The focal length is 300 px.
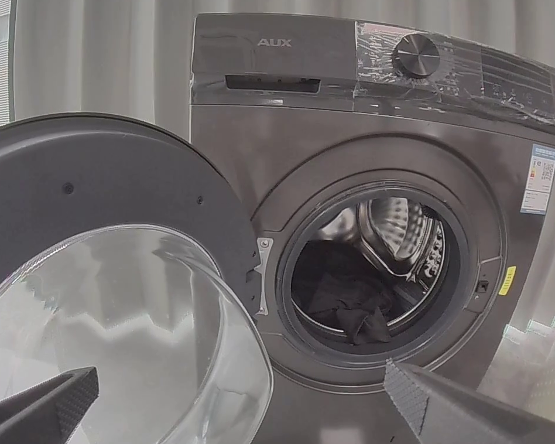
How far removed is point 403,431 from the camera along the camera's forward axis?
1.902ft

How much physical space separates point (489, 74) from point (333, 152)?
25.8 cm

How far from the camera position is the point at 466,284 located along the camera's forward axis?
0.474 metres

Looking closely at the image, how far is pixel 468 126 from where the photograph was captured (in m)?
0.385

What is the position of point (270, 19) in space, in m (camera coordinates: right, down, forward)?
(-0.002, -0.258, 0.346)

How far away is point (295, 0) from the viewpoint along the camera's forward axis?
0.702 m

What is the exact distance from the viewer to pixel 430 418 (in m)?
0.077

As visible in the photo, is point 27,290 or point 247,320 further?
point 247,320

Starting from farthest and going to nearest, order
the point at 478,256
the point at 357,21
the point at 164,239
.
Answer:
the point at 478,256
the point at 357,21
the point at 164,239

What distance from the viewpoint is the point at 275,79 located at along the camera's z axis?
36.3 cm

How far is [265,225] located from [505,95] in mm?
397

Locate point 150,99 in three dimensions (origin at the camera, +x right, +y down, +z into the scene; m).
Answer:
(-0.327, -0.324, 0.718)

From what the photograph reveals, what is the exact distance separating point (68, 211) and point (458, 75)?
0.469m

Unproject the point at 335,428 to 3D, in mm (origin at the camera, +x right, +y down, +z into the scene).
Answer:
(131, 429, 568)

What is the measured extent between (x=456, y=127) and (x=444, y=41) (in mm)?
119

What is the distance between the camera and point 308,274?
683 millimetres

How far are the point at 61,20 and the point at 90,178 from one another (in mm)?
873

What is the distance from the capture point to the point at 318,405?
54.3 centimetres

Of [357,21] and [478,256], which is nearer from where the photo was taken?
[357,21]

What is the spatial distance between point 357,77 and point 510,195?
0.304 m

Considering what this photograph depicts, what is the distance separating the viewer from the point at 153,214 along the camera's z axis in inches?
9.46

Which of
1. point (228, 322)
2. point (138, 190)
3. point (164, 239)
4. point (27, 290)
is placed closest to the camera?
point (27, 290)

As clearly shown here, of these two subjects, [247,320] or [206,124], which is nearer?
[247,320]
